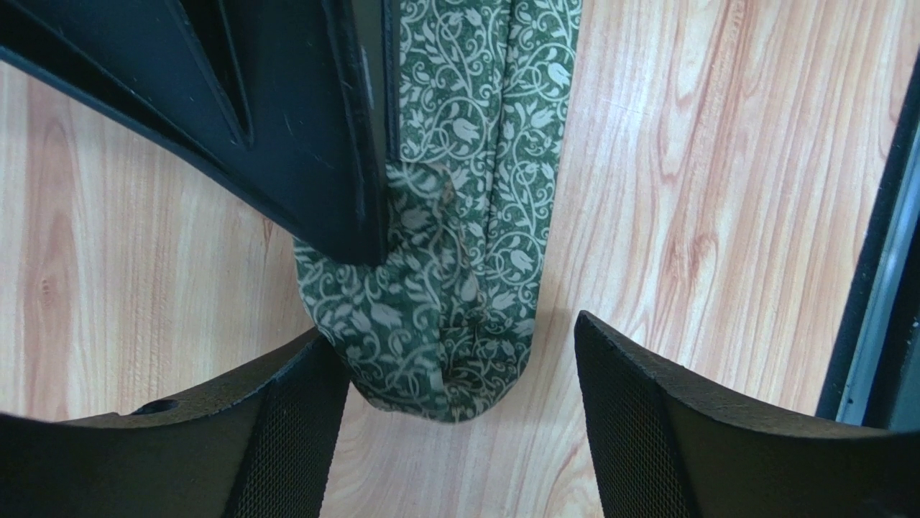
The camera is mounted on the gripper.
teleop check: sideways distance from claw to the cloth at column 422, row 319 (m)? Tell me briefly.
0.009m left to line up with the cloth.

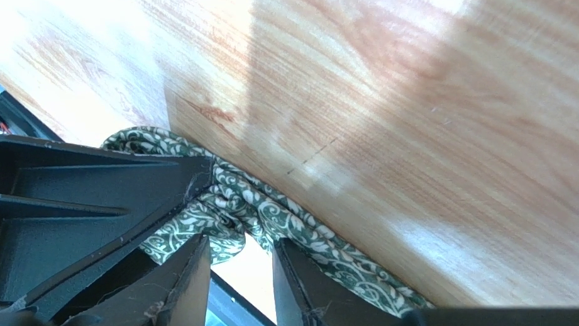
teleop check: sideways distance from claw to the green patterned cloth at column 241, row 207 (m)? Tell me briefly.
0.001m right to line up with the green patterned cloth.

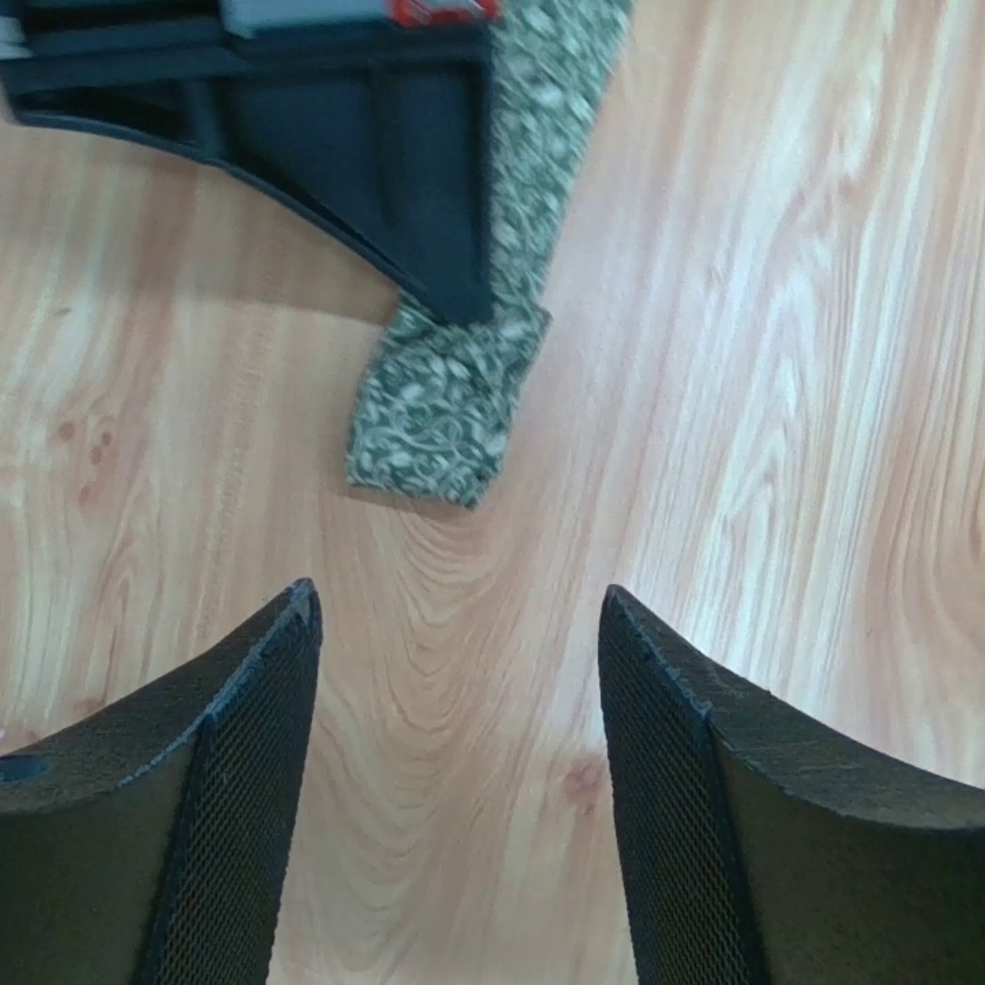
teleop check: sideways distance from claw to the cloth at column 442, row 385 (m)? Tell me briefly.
0.006m left to line up with the cloth.

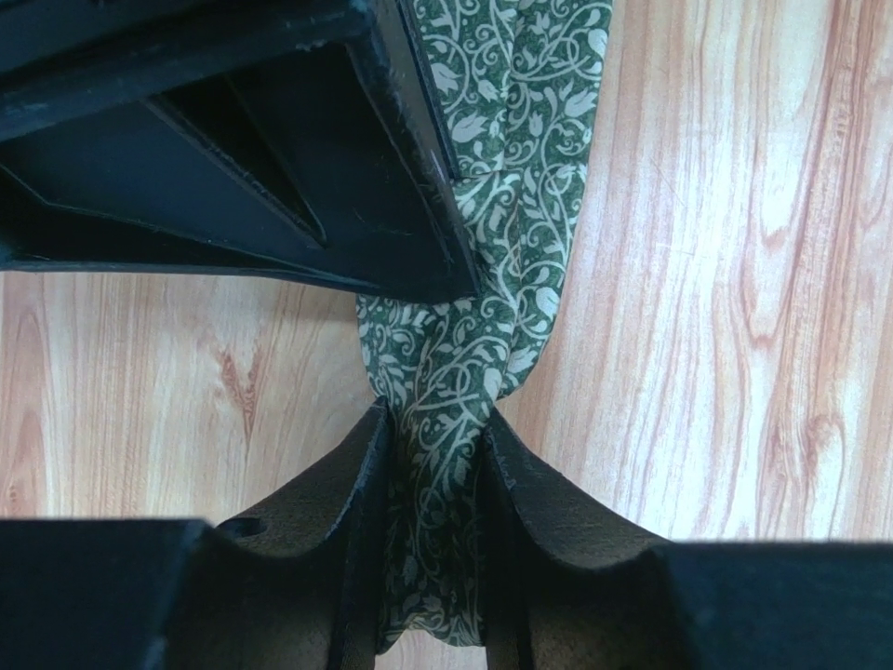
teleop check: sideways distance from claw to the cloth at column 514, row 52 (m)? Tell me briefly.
0.019m right to line up with the cloth.

